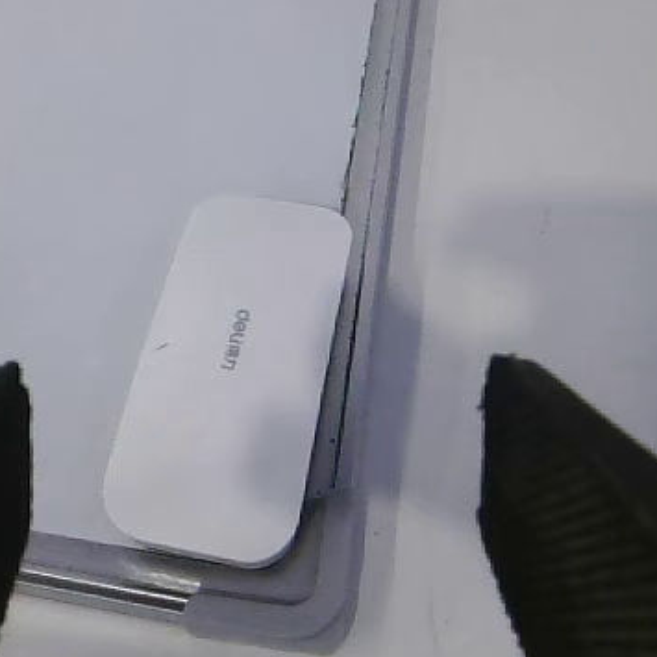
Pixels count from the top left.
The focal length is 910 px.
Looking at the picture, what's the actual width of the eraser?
Somewhere near 2.6 inches.
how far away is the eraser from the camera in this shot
Approximately 12.8 inches.
